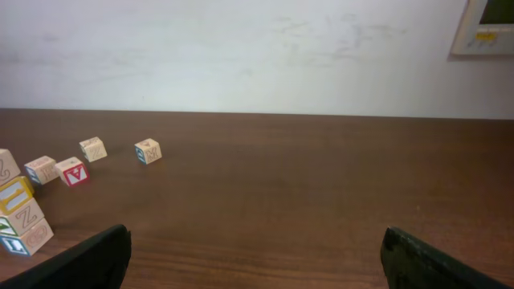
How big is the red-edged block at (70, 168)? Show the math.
Physical size ≈ 4.1 cm
Endpoints: (66, 159), (78, 183)
Size in pixels = √((78 - 66)² + (183 - 159)²) = 27 px
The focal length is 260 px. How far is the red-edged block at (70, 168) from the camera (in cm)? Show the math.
Depth = focal length · physical size / size in pixels = 260 · 4.1 / 27 = 39.5 cm
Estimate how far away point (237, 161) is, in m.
0.453
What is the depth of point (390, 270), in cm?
8.9
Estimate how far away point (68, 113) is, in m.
0.657
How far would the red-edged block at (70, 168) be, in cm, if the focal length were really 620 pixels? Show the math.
Depth = focal length · physical size / size in pixels = 620 · 4.1 / 27 = 94.1 cm
